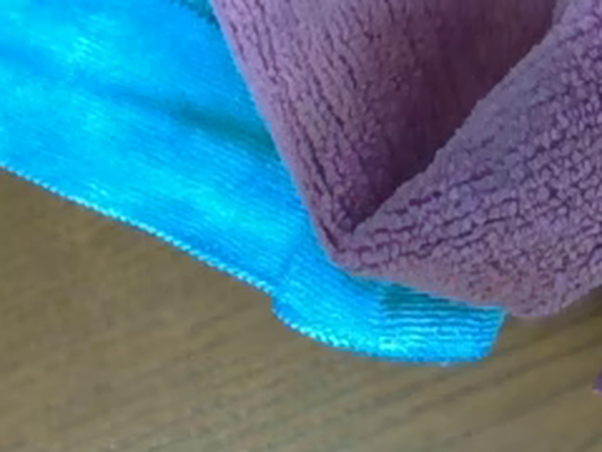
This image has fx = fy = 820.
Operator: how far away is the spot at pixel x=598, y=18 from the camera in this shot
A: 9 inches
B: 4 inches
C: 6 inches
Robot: C
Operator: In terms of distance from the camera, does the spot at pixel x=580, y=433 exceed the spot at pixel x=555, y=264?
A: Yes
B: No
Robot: A
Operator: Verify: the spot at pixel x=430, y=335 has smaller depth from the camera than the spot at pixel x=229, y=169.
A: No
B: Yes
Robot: B
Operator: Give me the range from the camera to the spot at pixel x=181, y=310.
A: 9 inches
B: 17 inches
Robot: A
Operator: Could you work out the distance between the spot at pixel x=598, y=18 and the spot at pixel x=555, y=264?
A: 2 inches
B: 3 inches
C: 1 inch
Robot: A
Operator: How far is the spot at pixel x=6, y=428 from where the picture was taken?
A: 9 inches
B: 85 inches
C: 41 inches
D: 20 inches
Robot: A
